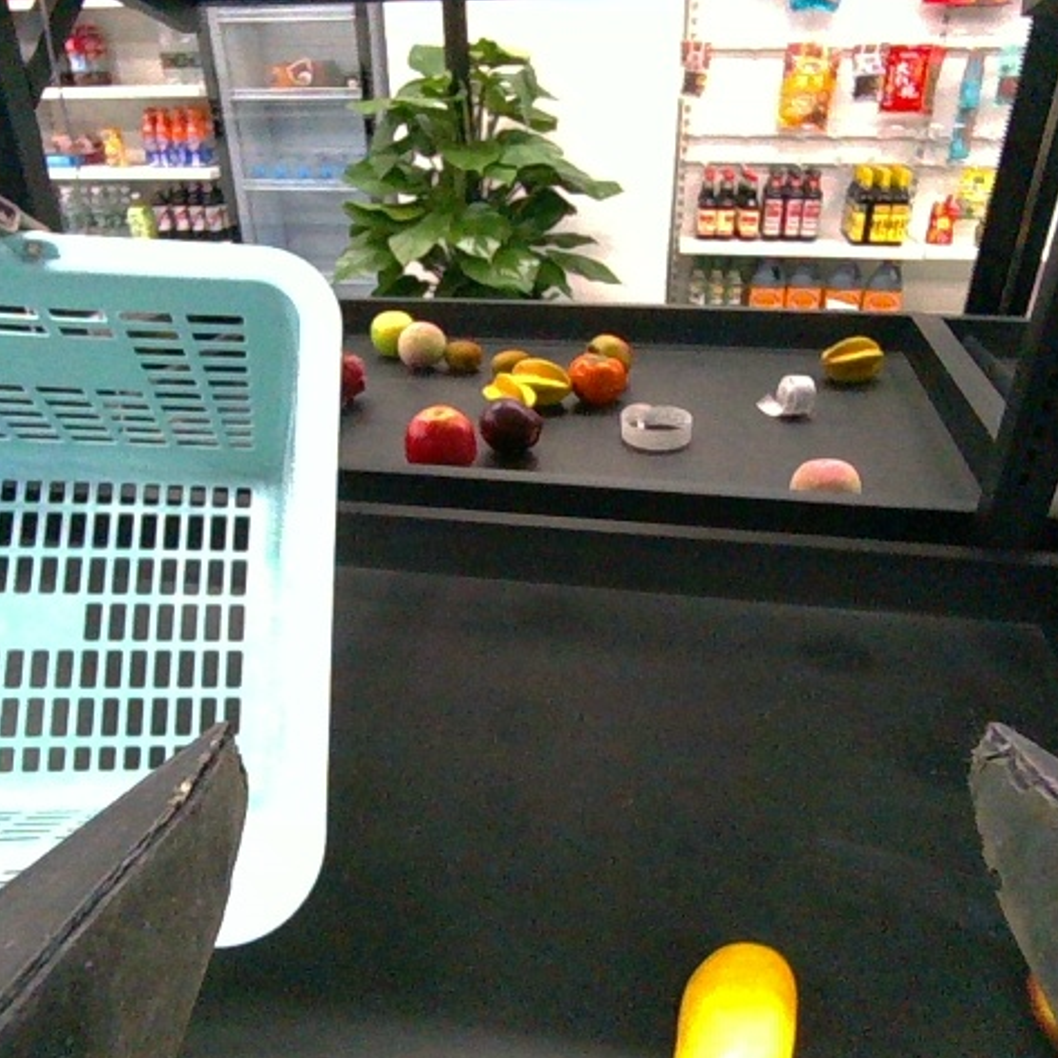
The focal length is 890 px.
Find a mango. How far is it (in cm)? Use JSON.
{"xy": [737, 1012], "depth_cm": 48.5}
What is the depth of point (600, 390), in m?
1.308
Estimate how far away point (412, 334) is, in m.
1.445
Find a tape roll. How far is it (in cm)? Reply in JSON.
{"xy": [654, 426], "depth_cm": 121.0}
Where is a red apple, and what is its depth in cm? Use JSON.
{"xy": [441, 437], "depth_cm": 111.0}
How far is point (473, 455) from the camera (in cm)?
114.0
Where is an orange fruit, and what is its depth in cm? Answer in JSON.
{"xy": [598, 374], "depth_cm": 130.5}
